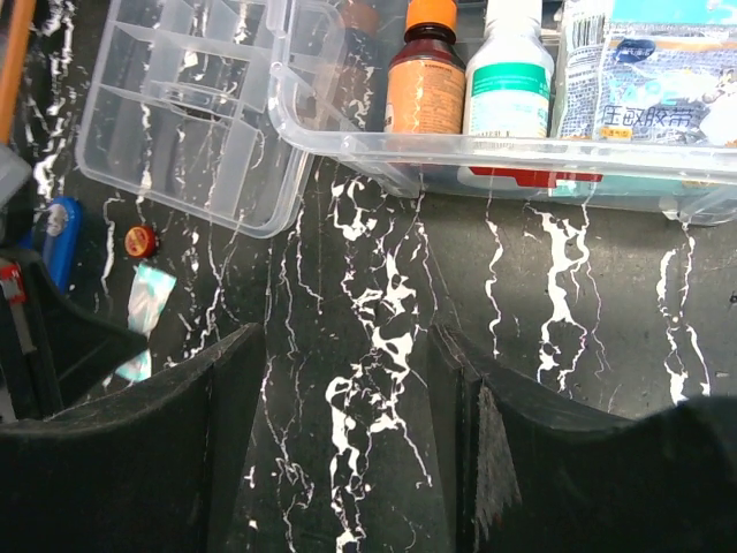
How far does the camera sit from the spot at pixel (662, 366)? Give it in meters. 0.239 m.
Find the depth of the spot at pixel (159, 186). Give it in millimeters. 364 mm.
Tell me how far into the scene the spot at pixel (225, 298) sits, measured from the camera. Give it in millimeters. 340 mm.
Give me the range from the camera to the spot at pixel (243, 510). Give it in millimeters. 331 mm.
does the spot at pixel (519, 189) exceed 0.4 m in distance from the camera No.
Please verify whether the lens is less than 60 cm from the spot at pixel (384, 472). Yes.
